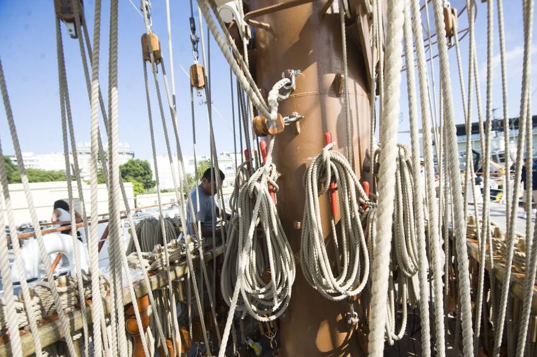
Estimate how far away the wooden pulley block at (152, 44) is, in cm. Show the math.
Edge pixels: (152, 32), (155, 63)
Physical size ≈ 16.9 cm
Size in the image = √((155 − 152)² + (63 − 32)²) = 31 px
Focal length ≈ 280 px
Distance from the camera = focal length × physical size / size in the image = 280 × 16.9 / 31 = 152.6 cm
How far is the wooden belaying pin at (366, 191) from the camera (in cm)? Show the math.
Edge pixels: (363, 180), (365, 209)
Physical size ≈ 17.5 cm
Size in the image = √((365 − 363)² + (209 − 180)²) = 29 px
Distance from the camera = focal length × physical size / size in the image = 280 × 17.5 / 29 = 169.0 cm
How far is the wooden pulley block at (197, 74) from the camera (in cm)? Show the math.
Edge pixels: (196, 62), (198, 89)
Physical size ≈ 18.1 cm
Size in the image = √((198 − 196)² + (89 − 62)²) = 27 px
Distance from the camera = focal length × physical size / size in the image = 280 × 18.1 / 27 = 187.7 cm
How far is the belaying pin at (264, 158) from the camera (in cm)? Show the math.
Edge pixels: (262, 140), (274, 203)
Physical size ≈ 39.2 cm
Size in the image = √((274 − 262)² + (203 − 140)²) = 64 px
Distance from the camera = focal length × physical size / size in the image = 280 × 39.2 / 64 = 171.5 cm
